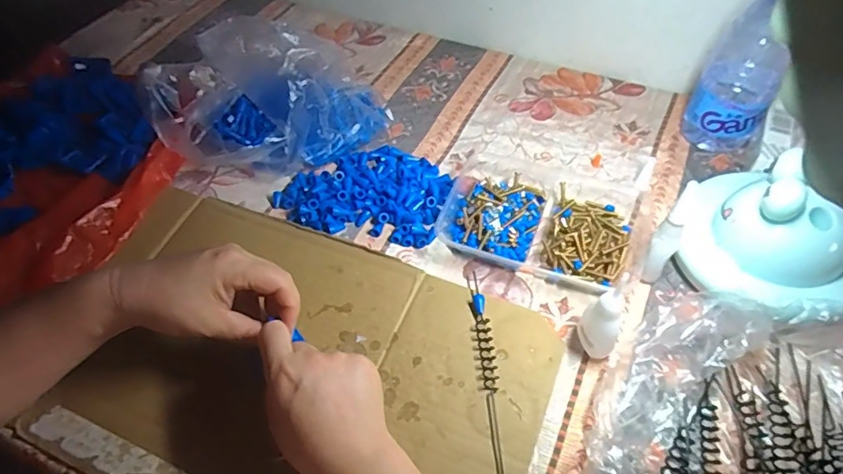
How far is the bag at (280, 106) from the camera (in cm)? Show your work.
Edges: (147, 114), (391, 115)
True size ≈ 23.5 cm
Size in pixels = √((391 - 147)² + (115 - 114)²) = 244 px
Focal length ≈ 530 px
Depth = focal length · true size / size in pixels = 530 · 23.5 / 244 = 51.0 cm
